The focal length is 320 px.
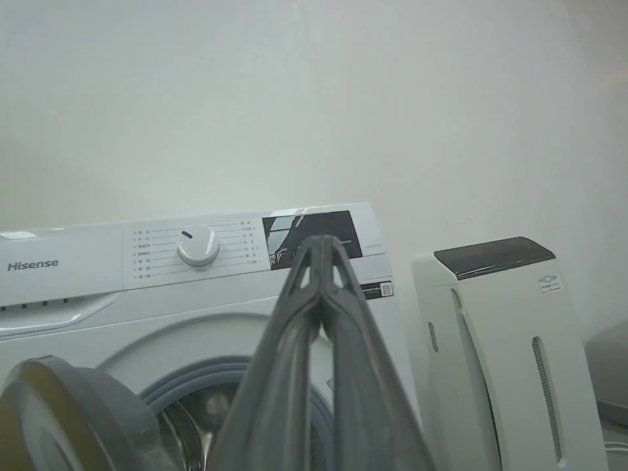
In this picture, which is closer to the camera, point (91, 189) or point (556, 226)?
point (91, 189)

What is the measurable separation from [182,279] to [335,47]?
1125mm

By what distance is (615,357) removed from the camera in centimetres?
104.3

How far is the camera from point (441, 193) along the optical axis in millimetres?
1194

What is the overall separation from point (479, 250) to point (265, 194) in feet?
2.190

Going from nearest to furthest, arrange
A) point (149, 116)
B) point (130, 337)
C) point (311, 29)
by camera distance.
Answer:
point (130, 337), point (149, 116), point (311, 29)

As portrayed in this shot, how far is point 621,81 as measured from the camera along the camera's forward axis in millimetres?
1528

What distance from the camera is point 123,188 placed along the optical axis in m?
0.965

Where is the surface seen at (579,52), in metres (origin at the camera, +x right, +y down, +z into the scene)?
(1.353, -0.937, 1.490)

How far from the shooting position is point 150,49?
1.056 m

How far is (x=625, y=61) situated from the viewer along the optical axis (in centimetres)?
156.1

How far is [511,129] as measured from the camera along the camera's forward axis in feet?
4.282

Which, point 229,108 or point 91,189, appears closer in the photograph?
point 91,189

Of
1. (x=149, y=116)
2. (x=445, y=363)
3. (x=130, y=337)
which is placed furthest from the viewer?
(x=149, y=116)

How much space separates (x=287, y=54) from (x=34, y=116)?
82.7cm

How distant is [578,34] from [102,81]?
7.163 ft

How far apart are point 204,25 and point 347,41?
53.2cm

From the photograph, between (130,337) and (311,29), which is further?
(311,29)

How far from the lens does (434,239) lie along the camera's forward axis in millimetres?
1159

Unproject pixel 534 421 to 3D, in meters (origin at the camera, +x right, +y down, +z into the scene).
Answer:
(0.528, 0.448, 0.735)

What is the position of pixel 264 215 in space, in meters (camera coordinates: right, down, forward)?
(-0.080, -0.031, 0.515)

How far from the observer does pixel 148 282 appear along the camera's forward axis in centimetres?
43.5

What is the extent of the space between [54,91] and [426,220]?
1.281m
